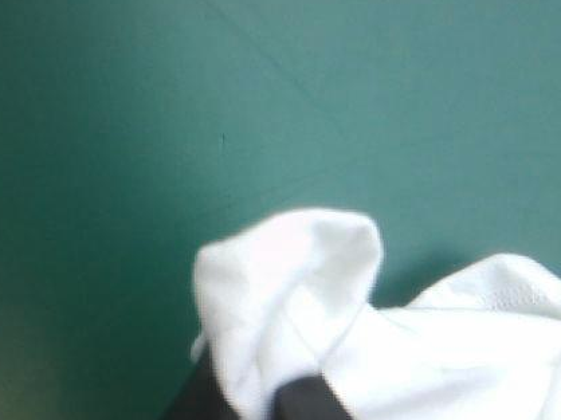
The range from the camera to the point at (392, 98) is 25.2 centimeters.
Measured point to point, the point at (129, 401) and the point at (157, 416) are 1.2 centimeters apart.
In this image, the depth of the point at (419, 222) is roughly 25.2 centimeters.
